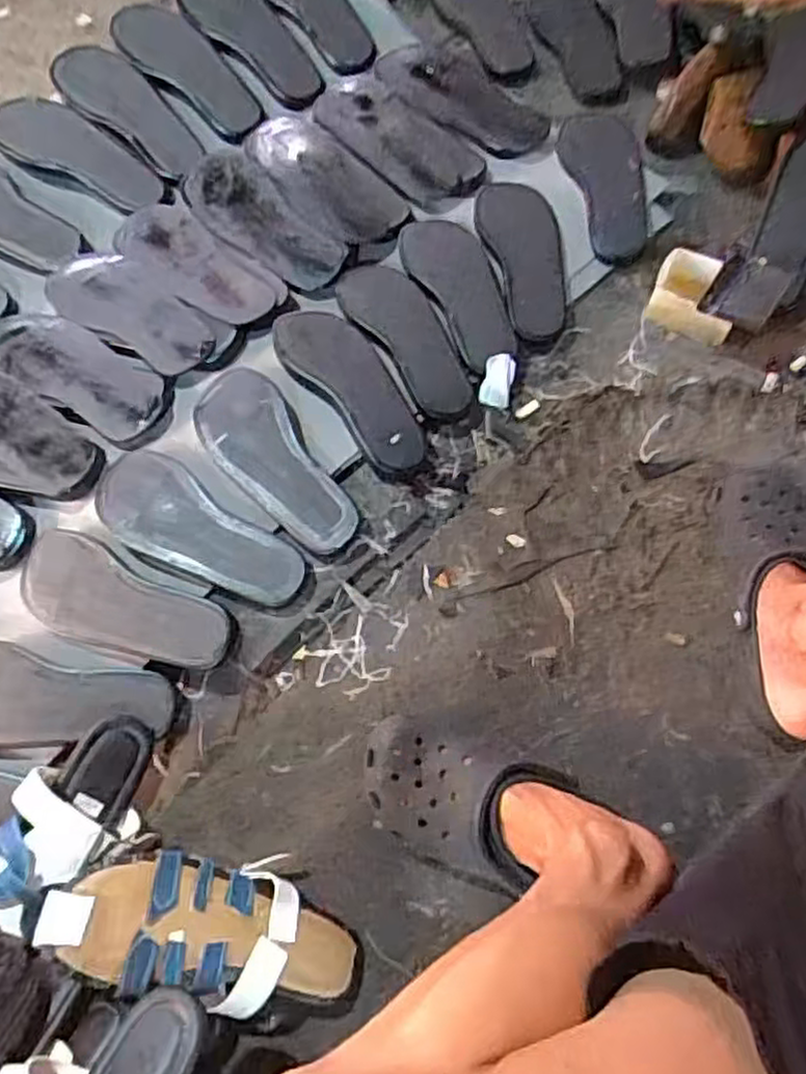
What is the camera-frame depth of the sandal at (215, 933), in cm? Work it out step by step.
Opposite edges: (43, 898), (359, 960)
Physical size across the line of sight ≈ 24.9 cm
Size in pixels = √((359 − 43)² + (960 − 898)²) = 322 px
Focal length ≈ 740 px
Depth = focal length × physical size / size in pixels = 740 × 24.9 / 322 = 57.2 cm
